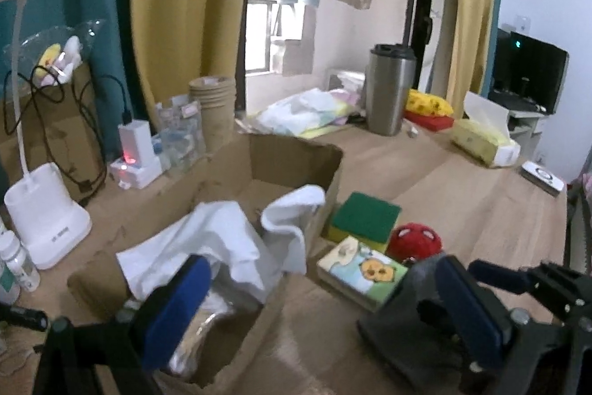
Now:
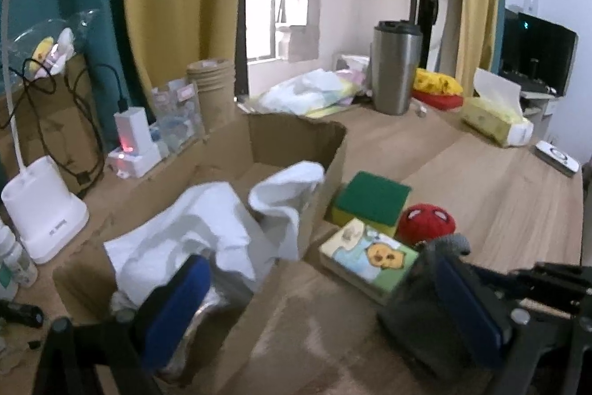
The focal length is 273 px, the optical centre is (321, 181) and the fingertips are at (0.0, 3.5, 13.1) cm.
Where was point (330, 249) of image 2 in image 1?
[327, 263]
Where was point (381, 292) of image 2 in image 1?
[374, 303]
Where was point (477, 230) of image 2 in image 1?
[462, 248]
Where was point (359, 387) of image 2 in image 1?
[352, 389]
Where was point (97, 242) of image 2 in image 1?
[110, 252]
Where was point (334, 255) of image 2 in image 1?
[331, 269]
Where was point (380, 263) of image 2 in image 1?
[372, 277]
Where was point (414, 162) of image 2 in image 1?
[404, 182]
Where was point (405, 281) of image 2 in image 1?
[395, 293]
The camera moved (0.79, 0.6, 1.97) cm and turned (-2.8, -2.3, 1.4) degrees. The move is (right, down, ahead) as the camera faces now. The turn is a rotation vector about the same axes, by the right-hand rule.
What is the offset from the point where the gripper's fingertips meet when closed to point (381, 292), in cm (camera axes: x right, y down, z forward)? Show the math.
Match in image 1: (374, 303)
Lens distortion: small
With the camera's turn undone = (374, 303) rotated by (2.8, 2.3, -1.4) degrees = (387, 287)
Parallax in x = 387 - 381 = 6 px, too small to triangulate
Depth by eye ≈ 17.4 cm
Right of the camera ≈ 4.2 cm
Down from the camera ≈ 7.6 cm
Offset = (right, down, depth) - fingertips = (4.2, 7.6, 17.4) - (0.0, 3.5, 13.1) = (4.2, 4.1, 4.3) cm
Is that point where the fingertips would close? no
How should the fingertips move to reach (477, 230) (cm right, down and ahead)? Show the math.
Match in image 1: (462, 248)
Lens distortion: too large to triangulate
Depth by eye ≈ 24.4 cm
Right of the camera ≈ 16.1 cm
Down from the camera ≈ 5.0 cm
Offset = (right, down, depth) - fingertips = (16.1, 5.0, 24.4) - (0.0, 3.5, 13.1) = (16.1, 1.5, 11.3) cm
Is that point where the fingertips would close? no
